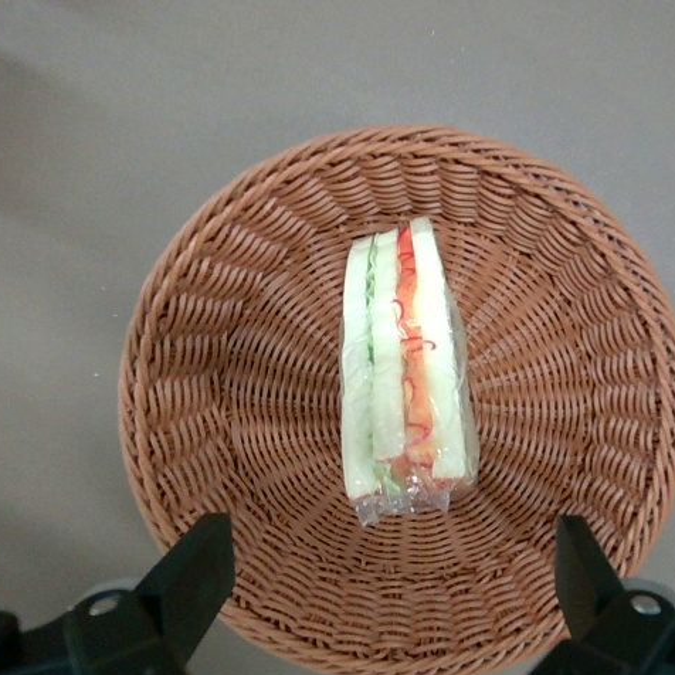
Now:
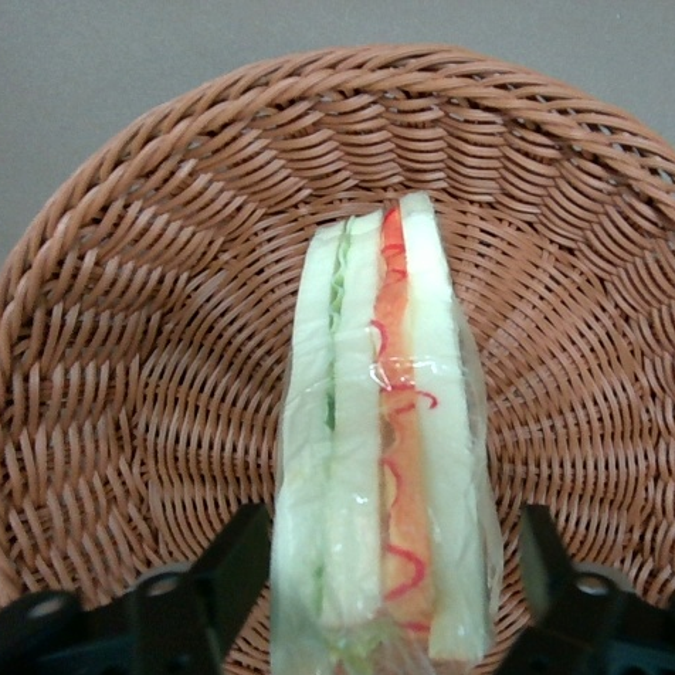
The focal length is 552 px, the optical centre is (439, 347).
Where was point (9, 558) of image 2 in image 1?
[150, 463]
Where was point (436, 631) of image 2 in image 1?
[435, 464]
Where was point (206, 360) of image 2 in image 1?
[274, 334]
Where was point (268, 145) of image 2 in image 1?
[323, 187]
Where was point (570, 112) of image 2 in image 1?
[520, 166]
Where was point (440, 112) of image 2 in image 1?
[436, 166]
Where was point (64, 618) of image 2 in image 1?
on the gripper
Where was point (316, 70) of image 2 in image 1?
[357, 141]
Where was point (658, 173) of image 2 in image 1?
[578, 204]
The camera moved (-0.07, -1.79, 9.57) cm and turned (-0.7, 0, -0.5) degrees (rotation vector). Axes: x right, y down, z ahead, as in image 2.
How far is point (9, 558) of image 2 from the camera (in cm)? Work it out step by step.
Same point in image 1: (150, 463)
Lens distortion: small
Without the rotation = (150, 463) rotated by (0.7, 0, 0.5) degrees = (150, 453)
Parallax in x = 150 - 9 = 141 px
Pixels from centre = 150 - 439 = -289 px
Depth = (focal length * move right - pixels from centre * move ahead) / parallax = (552 * (-0.07) - (-289) * 9.57) / 141 = (-38.64 - (-2765.73)) / 141 = 2727.09 / 141 = 19.3 cm
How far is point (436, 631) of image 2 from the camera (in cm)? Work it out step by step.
Same point in image 1: (435, 464)
Lens distortion: small
Without the rotation = (435, 464) rotated by (0.7, 0, 0.5) degrees = (434, 457)
Parallax in y = 457 - 631 = -174 px
Pixels from centre = 457 - 347 = 110 px
Depth = (focal length * move down - pixels from centre * move ahead) / parallax = (552 * (-1.79) - 110 * 9.57) / (-174) = (-988.08 - 1052.7) / (-174) = -2040.78 / (-174) = 11.7 cm
